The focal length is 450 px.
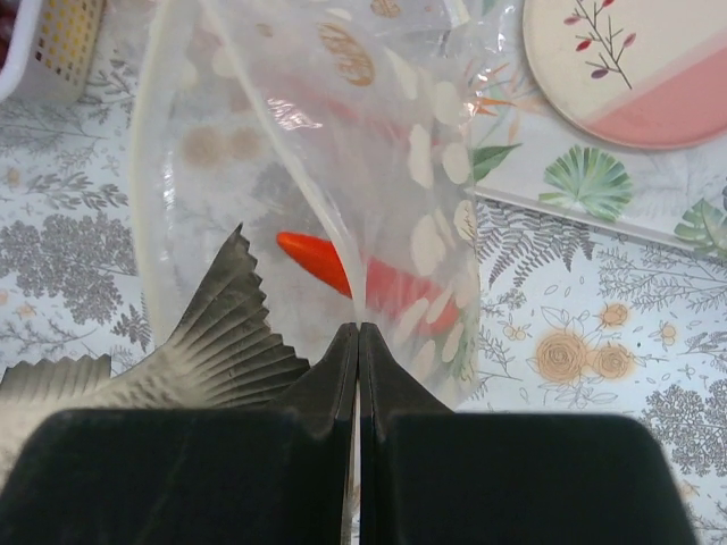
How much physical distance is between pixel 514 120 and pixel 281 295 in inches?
9.81

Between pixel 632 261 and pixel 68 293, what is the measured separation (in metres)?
0.51

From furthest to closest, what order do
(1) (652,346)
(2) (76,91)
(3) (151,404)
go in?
(2) (76,91) > (1) (652,346) > (3) (151,404)

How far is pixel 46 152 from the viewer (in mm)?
424

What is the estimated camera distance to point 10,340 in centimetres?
42.8

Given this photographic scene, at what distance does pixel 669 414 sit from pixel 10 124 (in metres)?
0.65

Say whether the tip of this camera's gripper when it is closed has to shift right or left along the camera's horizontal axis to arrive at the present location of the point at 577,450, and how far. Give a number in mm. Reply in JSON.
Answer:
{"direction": "right", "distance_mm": 17}

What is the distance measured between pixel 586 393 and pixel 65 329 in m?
0.48

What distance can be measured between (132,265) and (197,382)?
34.3 centimetres

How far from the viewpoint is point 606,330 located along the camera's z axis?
369 mm

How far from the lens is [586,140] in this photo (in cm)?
36.4

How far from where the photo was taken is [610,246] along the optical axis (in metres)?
0.37

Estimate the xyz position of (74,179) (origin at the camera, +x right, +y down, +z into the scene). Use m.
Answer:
(-0.276, -0.093, 0.420)

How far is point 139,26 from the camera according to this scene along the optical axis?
1.341 ft

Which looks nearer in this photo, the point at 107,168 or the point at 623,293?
the point at 623,293

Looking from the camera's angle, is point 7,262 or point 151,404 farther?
point 7,262

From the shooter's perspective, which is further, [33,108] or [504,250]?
[33,108]

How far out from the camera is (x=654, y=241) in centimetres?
36.4

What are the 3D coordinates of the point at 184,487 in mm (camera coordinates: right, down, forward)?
(-12, 15, 31)

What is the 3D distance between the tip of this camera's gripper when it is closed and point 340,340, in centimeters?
2.4

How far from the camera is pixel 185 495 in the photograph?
3.0cm

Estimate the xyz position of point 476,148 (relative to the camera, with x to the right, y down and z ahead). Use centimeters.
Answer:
(9.5, -10.9, 37.6)

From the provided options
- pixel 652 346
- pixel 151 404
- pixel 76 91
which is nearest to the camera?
pixel 151 404

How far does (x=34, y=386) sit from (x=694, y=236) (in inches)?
17.02

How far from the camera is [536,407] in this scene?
1.232 feet

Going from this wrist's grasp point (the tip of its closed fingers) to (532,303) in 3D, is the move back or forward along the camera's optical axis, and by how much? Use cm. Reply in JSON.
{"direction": "forward", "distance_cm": 22.6}

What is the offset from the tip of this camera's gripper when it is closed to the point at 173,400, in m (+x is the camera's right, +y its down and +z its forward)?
(-0.050, 0.014, -0.029)
